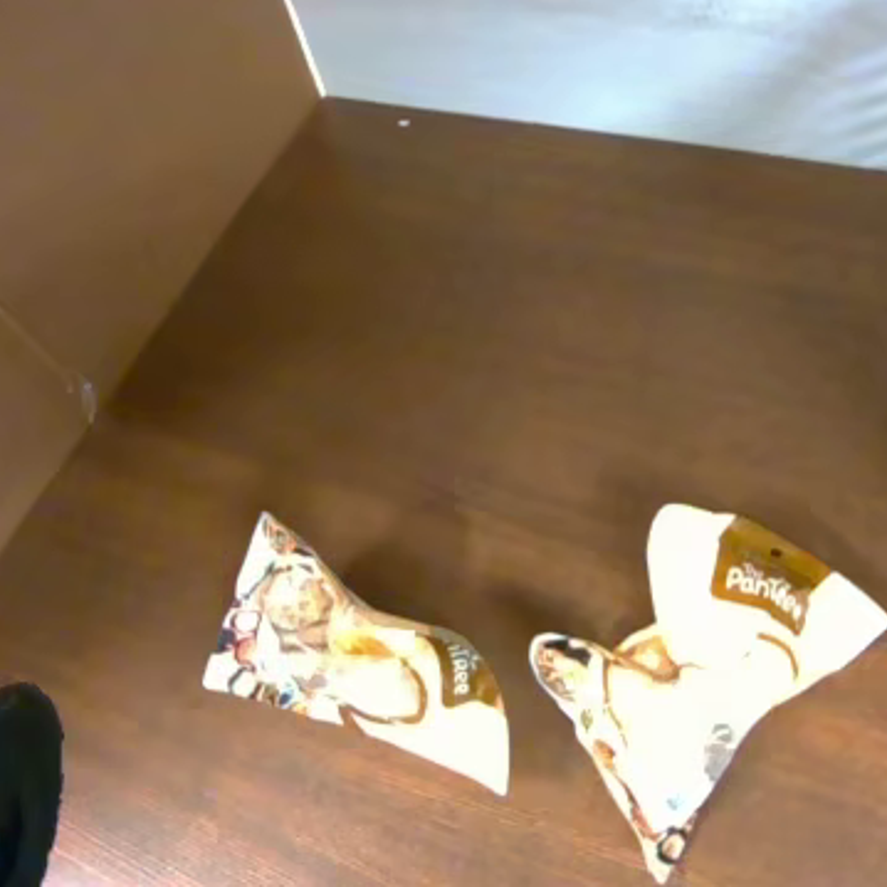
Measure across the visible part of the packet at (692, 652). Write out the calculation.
Real size ≈ 17.5 cm
Opposite edges: (596, 763), (790, 542)
Size in the image = √((790 - 596)² + (763 - 542)²) = 294 px
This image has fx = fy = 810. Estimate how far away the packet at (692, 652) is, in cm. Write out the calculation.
Depth = focal length × real size / size in the image = 810 × 17.5 / 294 = 48.2 cm
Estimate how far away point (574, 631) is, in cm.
52.6
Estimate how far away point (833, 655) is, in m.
0.48
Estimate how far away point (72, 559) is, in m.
0.60
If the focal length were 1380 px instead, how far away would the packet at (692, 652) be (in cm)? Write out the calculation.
Depth = focal length × real size / size in the image = 1380 × 17.5 / 294 = 82.1 cm
